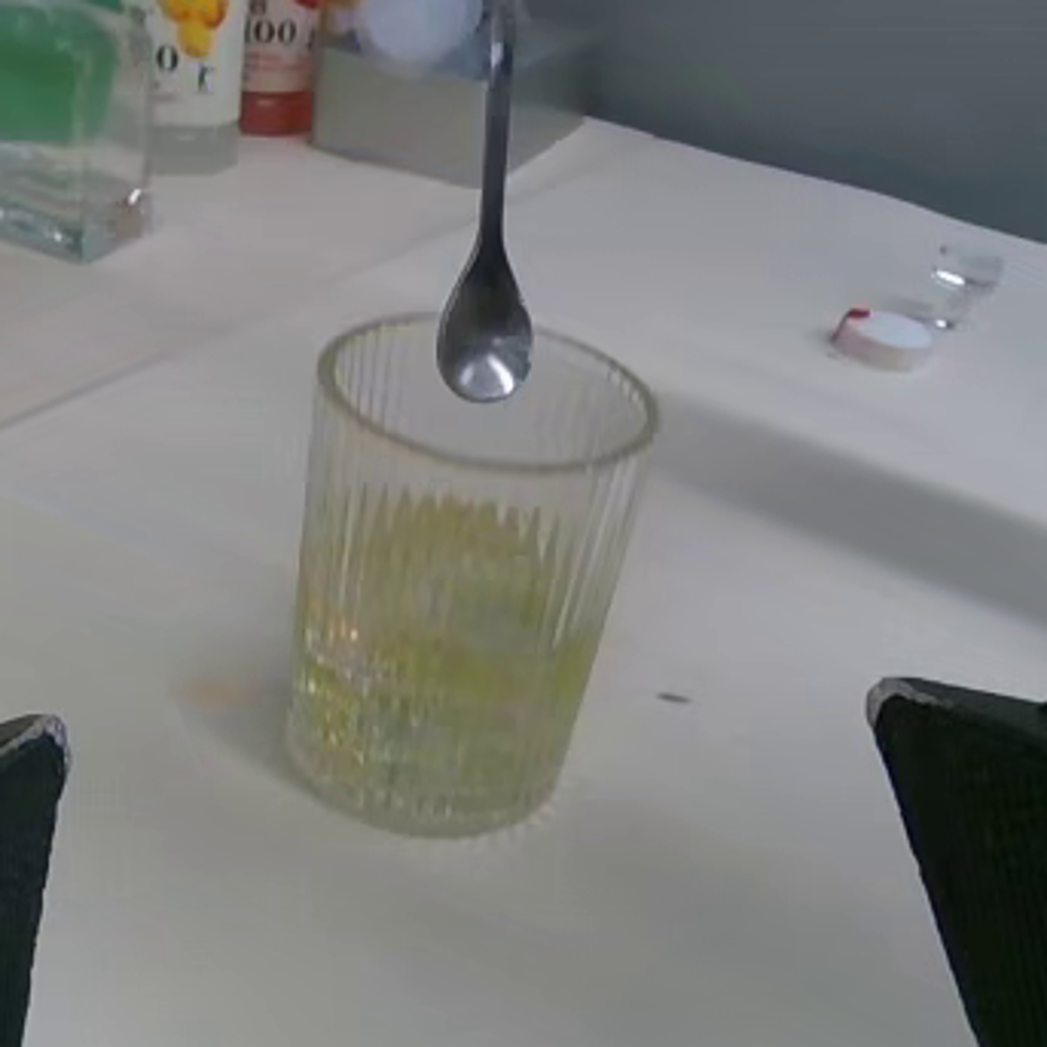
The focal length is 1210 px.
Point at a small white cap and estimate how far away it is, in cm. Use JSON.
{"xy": [886, 340], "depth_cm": 49.7}
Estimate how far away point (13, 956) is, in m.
0.087
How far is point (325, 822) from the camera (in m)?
0.270
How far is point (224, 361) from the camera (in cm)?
44.5
